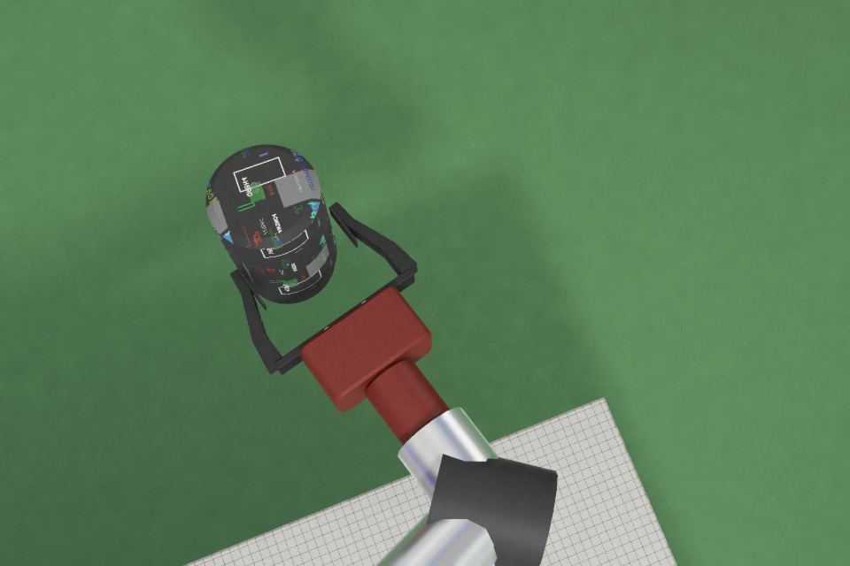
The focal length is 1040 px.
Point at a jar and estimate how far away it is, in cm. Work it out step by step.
Pixel: (274, 222)
Edges: (226, 248), (323, 200)
Span in the image = sqrt((323 - 226)^2 + (248 - 200)^2) = 108 px
Physical span: about 8.0 cm
Depth = focal length * physical span / span in the image = 1040 * 8.0 / 108 = 77.0 cm
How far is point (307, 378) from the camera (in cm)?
160.6
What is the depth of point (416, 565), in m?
0.679
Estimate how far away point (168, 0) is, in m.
1.748
